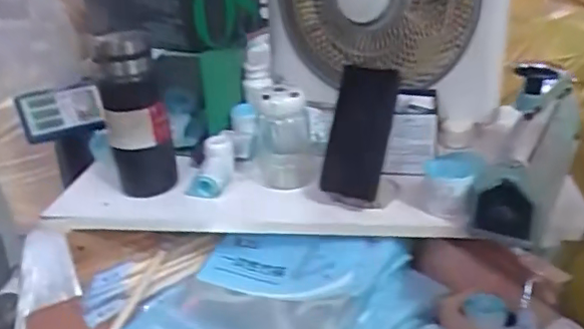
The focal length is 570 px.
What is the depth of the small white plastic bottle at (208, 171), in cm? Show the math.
Endpoints: (227, 135), (203, 197)
Real size ≈ 9.3 cm
Size in the image = √((227 - 203)² + (197 - 135)²) = 66 px
Distance from the camera = focal length · real size / size in the image = 570 · 9.3 / 66 = 80.3 cm
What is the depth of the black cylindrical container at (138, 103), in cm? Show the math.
Endpoints: (118, 31), (151, 195)
Real size ≈ 22.3 cm
Size in the image = √((151 - 118)² + (195 - 31)²) = 167 px
Distance from the camera = focal length · real size / size in the image = 570 · 22.3 / 167 = 76.1 cm
